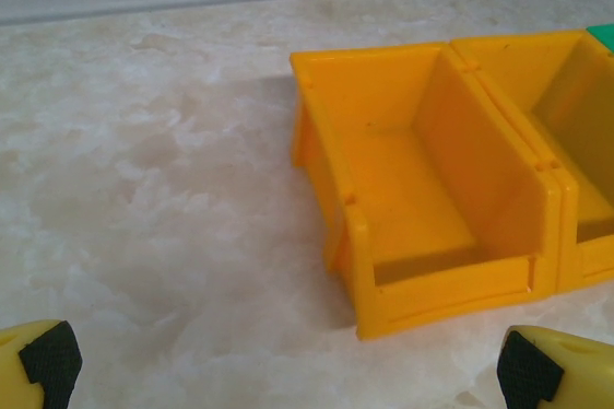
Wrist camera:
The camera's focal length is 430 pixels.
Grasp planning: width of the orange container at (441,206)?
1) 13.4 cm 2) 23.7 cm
1
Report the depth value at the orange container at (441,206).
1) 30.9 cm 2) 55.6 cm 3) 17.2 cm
1
